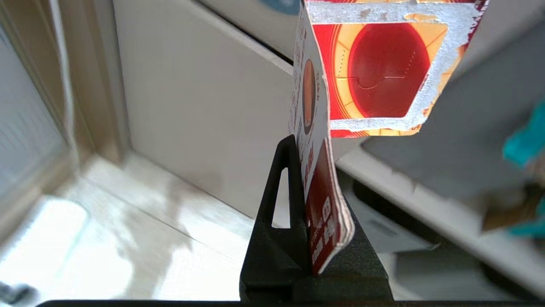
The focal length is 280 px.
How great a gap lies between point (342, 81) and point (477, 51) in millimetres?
211

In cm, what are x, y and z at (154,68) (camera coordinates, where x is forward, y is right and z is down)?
(44.2, -18.4, -13.7)

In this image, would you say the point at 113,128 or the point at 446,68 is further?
the point at 113,128

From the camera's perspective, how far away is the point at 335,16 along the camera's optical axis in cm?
10.6

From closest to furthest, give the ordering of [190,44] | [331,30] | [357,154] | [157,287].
[331,30], [190,44], [357,154], [157,287]

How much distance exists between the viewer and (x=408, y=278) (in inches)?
32.47

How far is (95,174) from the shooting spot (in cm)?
75.9

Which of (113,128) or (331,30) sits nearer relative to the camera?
(331,30)

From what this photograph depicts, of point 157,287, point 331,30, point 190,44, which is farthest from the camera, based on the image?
point 157,287

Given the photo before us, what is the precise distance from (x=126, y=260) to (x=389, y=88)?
2.534 feet

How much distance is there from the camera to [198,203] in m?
0.816

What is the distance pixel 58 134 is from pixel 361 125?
2.253 feet

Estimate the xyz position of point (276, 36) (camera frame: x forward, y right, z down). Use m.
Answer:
(0.335, 0.007, -0.142)

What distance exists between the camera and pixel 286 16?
309mm

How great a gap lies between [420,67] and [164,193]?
2.577 ft

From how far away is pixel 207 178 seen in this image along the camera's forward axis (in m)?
0.704

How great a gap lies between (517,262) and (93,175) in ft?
3.344

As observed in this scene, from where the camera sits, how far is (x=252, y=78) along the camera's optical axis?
384 mm

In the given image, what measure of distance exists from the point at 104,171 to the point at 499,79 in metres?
0.859

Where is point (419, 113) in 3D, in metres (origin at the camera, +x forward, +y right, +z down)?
(0.141, 0.075, -0.021)

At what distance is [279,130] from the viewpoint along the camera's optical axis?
17.71 inches

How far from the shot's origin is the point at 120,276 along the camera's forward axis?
689 millimetres
